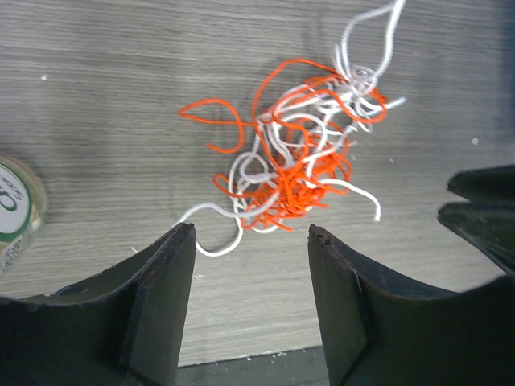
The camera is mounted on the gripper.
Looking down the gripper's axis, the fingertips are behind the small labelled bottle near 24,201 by 1.4 centimetres.
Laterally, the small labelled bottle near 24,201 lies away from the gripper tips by 11.1 centimetres to the left.
